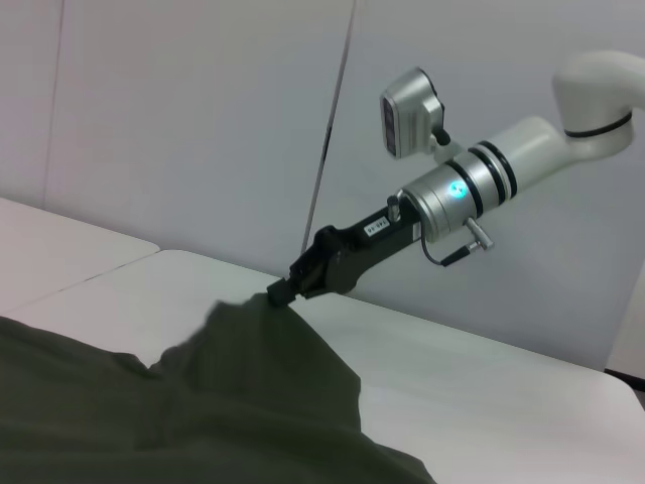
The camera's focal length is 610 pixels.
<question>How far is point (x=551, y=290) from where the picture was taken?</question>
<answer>about 72.7 cm</answer>
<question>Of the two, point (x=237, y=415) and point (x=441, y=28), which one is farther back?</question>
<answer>point (x=441, y=28)</answer>
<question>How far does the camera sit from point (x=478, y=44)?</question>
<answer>about 69.8 cm</answer>
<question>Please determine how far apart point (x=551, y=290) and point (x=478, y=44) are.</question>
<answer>about 29.7 cm</answer>
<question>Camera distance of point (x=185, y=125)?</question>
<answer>about 80.1 cm</answer>
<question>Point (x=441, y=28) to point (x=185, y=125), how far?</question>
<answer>about 33.9 cm</answer>
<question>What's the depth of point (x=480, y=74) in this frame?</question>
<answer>about 70.3 cm</answer>
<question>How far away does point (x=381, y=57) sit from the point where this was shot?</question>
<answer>about 72.6 cm</answer>
